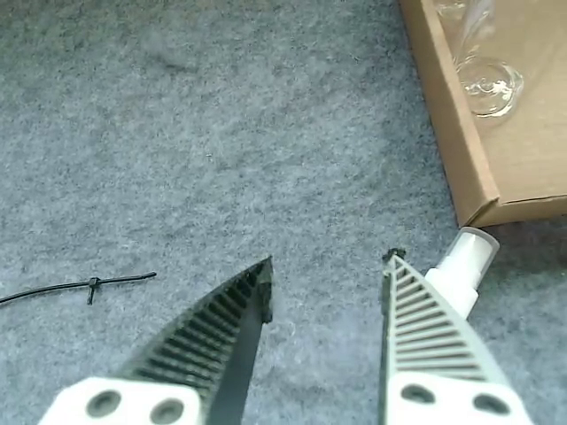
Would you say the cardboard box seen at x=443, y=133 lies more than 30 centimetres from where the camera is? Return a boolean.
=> False
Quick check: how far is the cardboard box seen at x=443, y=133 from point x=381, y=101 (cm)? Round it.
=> 4 centimetres.
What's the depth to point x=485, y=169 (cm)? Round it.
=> 15 centimetres.
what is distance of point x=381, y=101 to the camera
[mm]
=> 213 millimetres.
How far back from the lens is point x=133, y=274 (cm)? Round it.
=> 21 centimetres.
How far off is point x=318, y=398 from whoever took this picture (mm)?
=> 177 millimetres.
